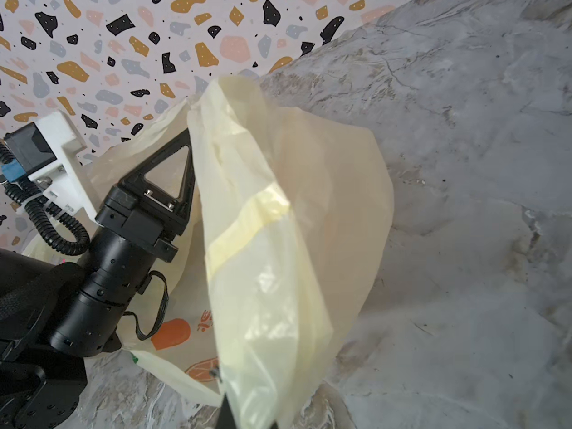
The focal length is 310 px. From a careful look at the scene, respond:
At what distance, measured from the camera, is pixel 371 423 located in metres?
0.272

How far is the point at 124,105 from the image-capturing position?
67.5 cm

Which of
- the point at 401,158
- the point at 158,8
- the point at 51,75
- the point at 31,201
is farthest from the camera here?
the point at 51,75

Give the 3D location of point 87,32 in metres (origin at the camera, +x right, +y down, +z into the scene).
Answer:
(-0.387, -0.330, 0.548)

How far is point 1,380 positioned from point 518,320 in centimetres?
40.5

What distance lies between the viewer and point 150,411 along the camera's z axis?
0.350m

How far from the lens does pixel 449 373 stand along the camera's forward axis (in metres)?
0.272

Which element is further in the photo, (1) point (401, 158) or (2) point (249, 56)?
(2) point (249, 56)

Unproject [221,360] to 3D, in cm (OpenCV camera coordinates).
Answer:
(-1.7, 3.4, 7.5)

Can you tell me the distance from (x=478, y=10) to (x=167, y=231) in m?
0.518

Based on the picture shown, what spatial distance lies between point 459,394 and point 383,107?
0.333 metres

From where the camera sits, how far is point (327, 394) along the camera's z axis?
11.59 inches

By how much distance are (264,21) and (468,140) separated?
408 millimetres

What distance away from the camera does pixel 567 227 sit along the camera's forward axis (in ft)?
0.973

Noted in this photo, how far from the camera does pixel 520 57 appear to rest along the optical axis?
0.404 meters

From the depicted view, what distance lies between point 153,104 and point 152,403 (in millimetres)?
582

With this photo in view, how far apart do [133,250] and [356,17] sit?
0.566 m

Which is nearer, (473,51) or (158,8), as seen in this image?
(473,51)

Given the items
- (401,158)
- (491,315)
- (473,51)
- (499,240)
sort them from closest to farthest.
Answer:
(491,315)
(499,240)
(401,158)
(473,51)

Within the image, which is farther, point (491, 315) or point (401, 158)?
point (401, 158)

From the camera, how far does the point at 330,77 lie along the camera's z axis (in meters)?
0.533

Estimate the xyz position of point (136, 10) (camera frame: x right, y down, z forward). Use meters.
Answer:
(-0.279, -0.352, 0.534)

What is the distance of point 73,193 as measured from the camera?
0.209 m
